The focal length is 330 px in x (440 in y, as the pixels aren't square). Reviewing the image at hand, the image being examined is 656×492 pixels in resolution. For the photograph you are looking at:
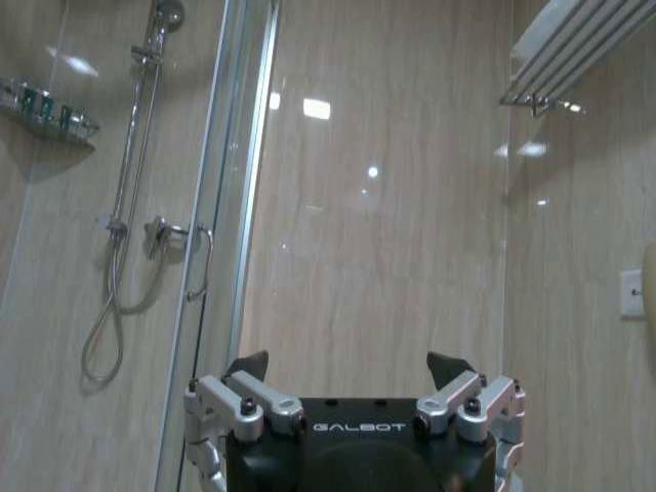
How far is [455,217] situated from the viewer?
4.761 feet

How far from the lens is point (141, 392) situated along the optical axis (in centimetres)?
124.7

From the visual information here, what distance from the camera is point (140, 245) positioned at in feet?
4.309

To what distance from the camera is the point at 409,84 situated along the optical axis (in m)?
1.508

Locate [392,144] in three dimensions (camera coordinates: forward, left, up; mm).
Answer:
(1465, -262, 348)

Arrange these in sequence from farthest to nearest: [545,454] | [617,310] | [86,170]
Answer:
[86,170], [545,454], [617,310]

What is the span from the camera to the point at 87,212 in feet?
4.274

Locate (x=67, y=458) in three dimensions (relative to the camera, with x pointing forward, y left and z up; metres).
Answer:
(1.195, 0.962, -0.569)

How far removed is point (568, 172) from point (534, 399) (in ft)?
1.972

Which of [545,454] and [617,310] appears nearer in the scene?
[617,310]

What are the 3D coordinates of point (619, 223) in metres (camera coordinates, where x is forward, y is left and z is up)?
(0.922, -0.797, 0.052)

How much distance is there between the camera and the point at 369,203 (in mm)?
1424

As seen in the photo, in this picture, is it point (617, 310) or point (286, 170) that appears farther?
point (286, 170)

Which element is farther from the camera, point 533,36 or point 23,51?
point 23,51

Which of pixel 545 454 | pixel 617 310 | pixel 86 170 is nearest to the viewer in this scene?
pixel 617 310

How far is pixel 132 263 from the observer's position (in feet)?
4.266

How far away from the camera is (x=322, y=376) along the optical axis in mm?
1321

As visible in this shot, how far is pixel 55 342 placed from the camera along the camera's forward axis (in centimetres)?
123.7

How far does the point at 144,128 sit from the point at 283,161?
1.900 ft

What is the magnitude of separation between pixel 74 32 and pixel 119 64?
0.205 m

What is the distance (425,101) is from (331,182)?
521mm

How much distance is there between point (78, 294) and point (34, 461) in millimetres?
457

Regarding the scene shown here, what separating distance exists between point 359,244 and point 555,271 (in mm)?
706
